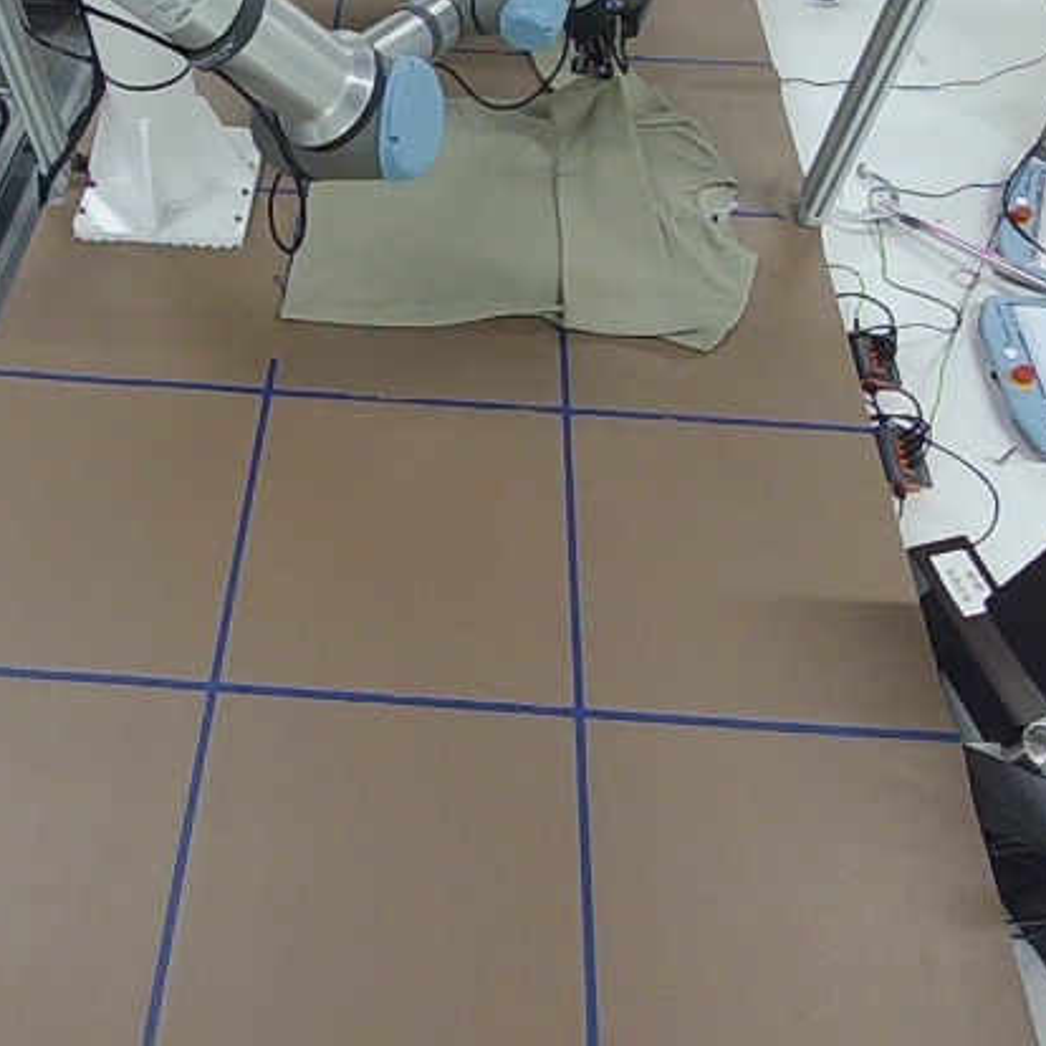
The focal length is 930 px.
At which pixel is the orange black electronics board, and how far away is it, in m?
(875, 357), 1.374 m
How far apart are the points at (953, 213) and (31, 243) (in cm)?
152.9
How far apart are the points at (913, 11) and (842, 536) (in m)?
0.646
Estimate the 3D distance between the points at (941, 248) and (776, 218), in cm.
34.1
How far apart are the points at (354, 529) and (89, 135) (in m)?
0.744
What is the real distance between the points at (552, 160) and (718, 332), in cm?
41.3
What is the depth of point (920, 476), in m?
1.280
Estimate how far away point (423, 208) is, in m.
1.455
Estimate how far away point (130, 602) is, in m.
1.076
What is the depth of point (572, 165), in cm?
149.4
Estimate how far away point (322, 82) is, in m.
0.827
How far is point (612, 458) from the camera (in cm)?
119.4
